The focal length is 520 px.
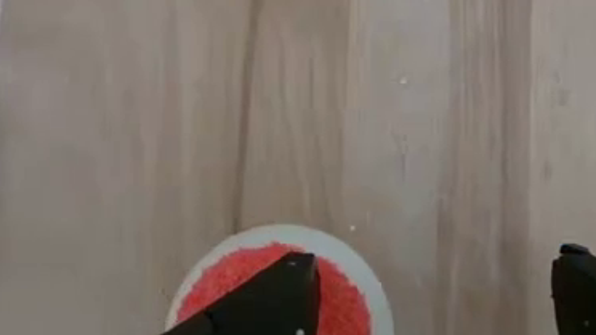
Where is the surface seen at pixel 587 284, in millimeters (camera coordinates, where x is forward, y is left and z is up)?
(82, -49, -20)

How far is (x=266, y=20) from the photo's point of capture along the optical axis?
5.24 inches

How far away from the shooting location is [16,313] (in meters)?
0.14

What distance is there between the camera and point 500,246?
11.7 cm

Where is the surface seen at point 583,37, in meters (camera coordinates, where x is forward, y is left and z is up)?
(0.117, -0.069, 0.032)

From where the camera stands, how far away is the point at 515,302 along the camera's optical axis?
0.12 m

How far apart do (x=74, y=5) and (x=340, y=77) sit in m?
0.07

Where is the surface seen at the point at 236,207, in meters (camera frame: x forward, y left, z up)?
(0.130, 0.014, -0.010)

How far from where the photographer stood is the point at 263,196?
0.13 metres

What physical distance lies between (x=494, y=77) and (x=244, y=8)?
6.4 cm

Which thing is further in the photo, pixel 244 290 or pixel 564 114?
pixel 564 114

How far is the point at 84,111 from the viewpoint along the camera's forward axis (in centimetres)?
14.0

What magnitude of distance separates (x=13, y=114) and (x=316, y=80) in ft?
0.25

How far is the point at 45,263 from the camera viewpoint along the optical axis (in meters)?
0.14

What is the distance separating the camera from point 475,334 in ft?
0.38

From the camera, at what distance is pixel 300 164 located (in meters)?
0.13

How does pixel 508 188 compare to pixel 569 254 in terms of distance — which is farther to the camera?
pixel 508 188

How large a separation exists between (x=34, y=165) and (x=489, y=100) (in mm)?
113

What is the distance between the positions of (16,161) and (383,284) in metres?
0.10

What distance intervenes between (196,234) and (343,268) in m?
0.04

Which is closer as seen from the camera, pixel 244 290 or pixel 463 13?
pixel 244 290
